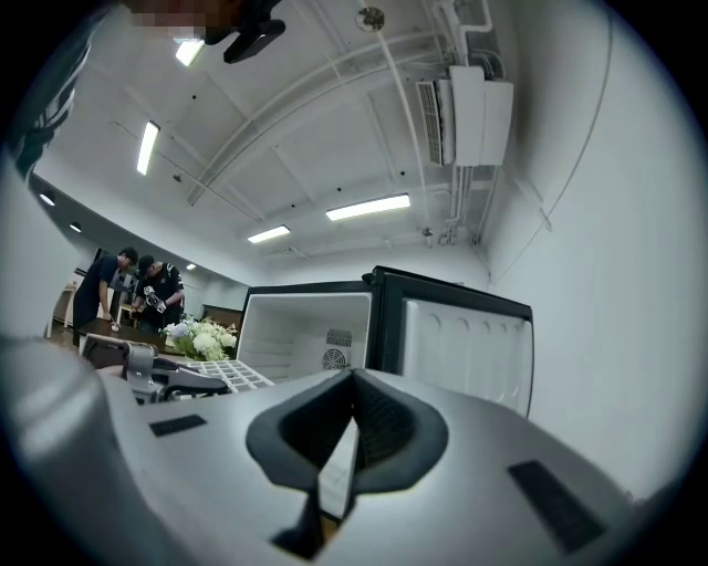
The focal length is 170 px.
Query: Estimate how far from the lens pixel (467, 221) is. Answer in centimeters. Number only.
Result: 251.1
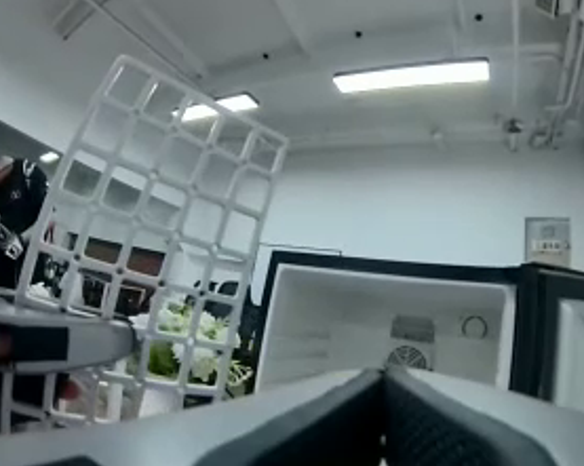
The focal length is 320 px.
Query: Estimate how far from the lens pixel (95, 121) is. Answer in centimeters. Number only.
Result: 367.9
